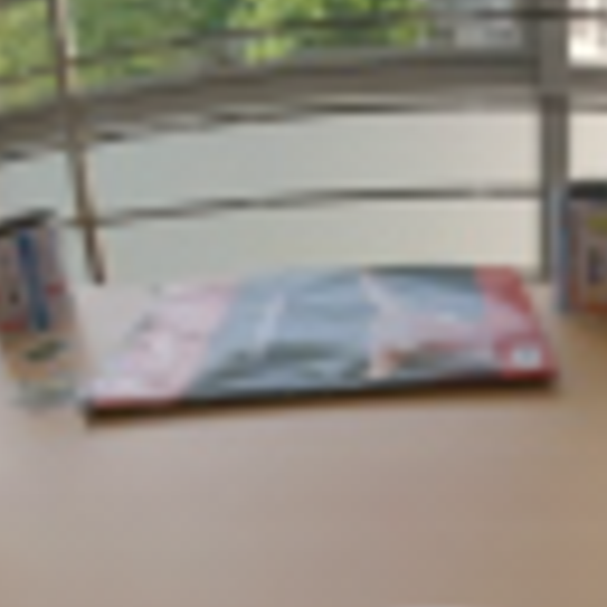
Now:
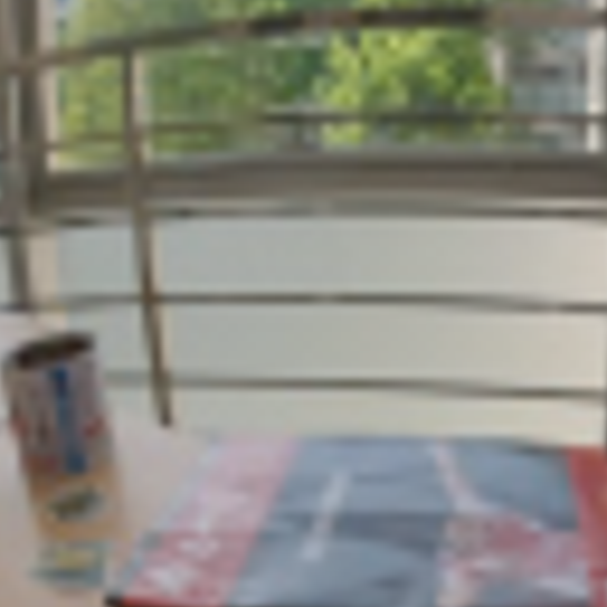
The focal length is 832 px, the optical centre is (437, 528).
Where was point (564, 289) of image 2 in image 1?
[486, 175]
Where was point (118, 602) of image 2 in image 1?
[91, 405]
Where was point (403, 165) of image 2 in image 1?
[325, 73]
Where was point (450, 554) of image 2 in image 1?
[375, 343]
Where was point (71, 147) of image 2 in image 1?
[0, 88]
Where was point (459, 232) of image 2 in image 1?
[382, 129]
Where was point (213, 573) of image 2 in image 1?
[172, 372]
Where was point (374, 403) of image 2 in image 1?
hidden
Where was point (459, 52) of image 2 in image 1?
out of view
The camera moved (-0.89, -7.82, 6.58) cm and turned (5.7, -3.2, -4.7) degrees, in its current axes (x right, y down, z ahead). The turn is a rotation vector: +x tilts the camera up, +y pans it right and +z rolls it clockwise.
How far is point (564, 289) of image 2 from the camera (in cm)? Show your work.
Match in image 1: (486, 175)
Lens distortion: too large to triangulate
Depth by eye ≈ 176.3 cm
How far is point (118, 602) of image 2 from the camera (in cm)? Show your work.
Match in image 1: (91, 405)
Lens distortion: too large to triangulate
Depth by eye ≈ 41.0 cm
